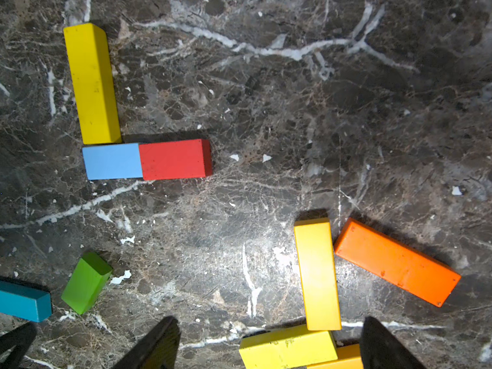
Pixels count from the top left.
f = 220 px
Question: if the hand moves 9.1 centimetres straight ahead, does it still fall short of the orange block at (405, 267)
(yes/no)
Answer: no

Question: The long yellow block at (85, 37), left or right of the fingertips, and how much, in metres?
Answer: Around 0.152 metres left.

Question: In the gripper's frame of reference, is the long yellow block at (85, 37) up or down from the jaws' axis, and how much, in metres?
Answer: The gripper should go 0.119 metres up.

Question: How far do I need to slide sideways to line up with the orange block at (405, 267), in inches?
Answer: 4.1 inches right.

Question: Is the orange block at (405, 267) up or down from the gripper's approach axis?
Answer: Go down.

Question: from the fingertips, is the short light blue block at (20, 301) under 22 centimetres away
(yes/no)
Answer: no

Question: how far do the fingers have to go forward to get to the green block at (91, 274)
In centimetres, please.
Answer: 10.4 centimetres more.

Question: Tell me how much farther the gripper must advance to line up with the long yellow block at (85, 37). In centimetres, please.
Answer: 15.3 centimetres.

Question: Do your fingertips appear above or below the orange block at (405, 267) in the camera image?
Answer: In the camera image, the fingertips are below the orange block at (405, 267).

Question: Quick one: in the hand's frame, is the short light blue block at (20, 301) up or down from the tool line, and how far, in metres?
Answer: It's 0.121 metres down.

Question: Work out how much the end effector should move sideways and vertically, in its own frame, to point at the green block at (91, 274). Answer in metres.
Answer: Move the gripper 0.181 metres left and 0.076 metres down.

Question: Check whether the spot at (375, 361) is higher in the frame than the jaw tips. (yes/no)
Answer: No.

